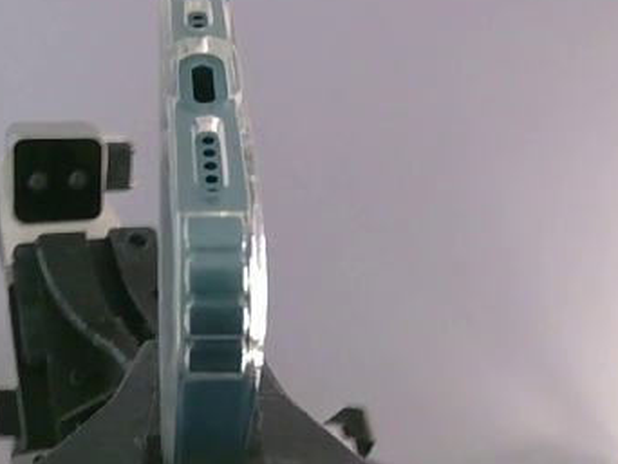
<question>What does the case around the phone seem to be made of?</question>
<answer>It seems to be made of clear plastic.</answer>
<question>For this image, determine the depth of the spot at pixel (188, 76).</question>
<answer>I'd say 10cm.</answer>
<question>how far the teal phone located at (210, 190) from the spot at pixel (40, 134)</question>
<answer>About 24cm apart.</answer>
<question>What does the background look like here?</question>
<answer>A plain, pale greyish-lavender surface</answer>
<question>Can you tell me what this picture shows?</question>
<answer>A bluish phone in a clear case is seen edge-on, with its charging port visible and dark gripper parts behind it against a plain pale background.</answer>
